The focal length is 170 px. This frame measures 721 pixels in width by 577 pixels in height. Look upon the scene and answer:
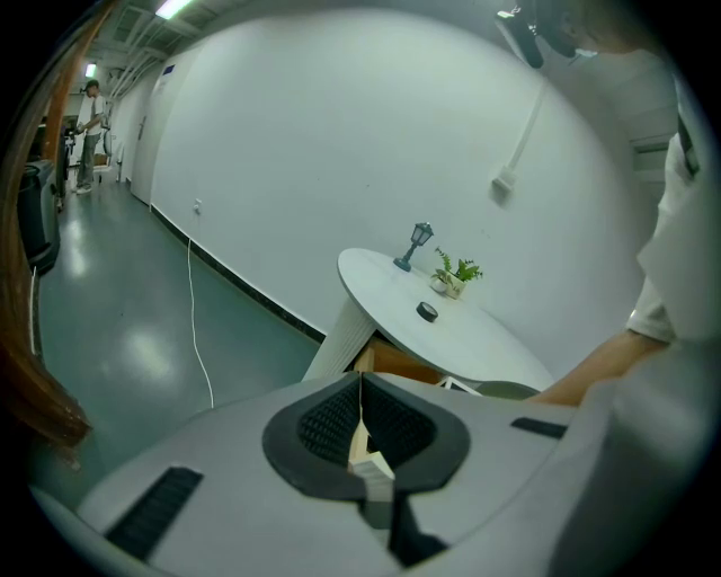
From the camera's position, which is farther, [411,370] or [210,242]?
[210,242]

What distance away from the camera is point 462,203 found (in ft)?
2.19

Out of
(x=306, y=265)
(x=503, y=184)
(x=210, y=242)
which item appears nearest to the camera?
(x=503, y=184)

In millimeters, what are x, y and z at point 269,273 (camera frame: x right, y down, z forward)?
(-594, -94, 1012)

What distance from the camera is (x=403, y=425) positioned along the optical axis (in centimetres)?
6.7

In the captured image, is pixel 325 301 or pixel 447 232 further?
pixel 325 301

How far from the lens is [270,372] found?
79.9cm

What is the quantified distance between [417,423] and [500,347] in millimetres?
613

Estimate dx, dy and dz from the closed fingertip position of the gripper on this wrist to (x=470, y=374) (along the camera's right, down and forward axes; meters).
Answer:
(0.182, 0.100, 0.141)

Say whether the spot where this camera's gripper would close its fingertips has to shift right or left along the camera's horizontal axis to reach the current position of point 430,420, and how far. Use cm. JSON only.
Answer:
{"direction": "right", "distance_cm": 1.9}

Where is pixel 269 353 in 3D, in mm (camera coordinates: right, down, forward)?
(-540, 383, 886)

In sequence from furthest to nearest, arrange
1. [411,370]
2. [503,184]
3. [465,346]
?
[503,184] > [411,370] > [465,346]

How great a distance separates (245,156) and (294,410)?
132.7cm

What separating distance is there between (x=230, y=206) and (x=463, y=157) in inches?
54.48

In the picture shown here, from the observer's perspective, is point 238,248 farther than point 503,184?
Yes

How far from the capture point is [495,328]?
0.63 meters

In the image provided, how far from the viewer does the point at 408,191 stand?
0.70m

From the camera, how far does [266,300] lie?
3.590ft

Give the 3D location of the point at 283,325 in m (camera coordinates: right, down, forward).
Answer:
(-0.546, 0.258, 1.100)

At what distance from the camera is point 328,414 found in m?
0.07

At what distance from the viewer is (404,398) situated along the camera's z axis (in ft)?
0.24

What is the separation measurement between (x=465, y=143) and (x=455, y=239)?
1.514 ft

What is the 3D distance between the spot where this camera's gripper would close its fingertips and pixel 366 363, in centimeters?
28.5

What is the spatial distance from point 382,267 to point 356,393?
44.8cm

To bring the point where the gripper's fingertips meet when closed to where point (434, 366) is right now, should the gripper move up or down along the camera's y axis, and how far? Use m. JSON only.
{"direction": "down", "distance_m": 0.067}

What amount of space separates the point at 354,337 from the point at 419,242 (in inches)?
16.01

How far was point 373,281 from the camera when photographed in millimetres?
390
